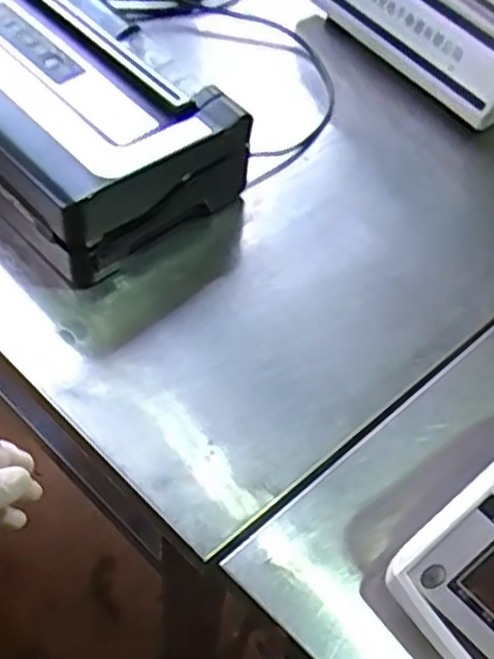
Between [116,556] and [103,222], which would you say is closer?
[103,222]

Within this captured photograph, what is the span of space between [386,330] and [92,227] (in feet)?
0.849

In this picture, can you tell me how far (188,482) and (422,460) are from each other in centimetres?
18.8

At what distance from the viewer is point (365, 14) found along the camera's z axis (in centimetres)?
88.1

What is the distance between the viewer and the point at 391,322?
2.138 feet

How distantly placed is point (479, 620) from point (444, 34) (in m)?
0.596

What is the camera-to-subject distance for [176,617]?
93.6 centimetres

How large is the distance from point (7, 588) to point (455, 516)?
0.807 metres

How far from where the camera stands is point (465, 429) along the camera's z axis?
0.601 metres

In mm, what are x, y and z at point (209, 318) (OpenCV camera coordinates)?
(-33, -4, 630)

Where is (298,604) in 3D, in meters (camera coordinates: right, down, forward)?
(0.037, 0.196, 0.491)

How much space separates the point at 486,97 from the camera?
2.571 ft

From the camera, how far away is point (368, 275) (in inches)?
26.78

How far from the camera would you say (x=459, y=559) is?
0.460 metres

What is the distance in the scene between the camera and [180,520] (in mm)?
517

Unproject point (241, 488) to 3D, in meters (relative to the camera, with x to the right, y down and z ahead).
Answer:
(-0.004, 0.122, 0.539)

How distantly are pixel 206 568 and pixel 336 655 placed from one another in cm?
11.1

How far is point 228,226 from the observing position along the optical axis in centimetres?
72.2

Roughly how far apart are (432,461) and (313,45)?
537 millimetres
